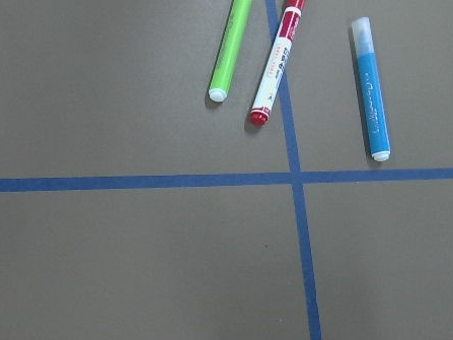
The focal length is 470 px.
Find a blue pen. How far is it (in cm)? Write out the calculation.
Location: (369, 72)
Opposite edges: (360, 19), (382, 160)
Apparent span = √((382 - 360)² + (160 - 19)²) = 143 px
Physical span ≈ 13.4 cm
Distance from the camera = focal length · physical span / apparent span = 470 · 13.4 / 143 = 44.0 cm
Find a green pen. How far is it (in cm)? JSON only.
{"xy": [236, 25], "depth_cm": 40.0}
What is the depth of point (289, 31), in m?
0.409
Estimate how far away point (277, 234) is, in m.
0.387
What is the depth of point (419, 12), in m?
0.458
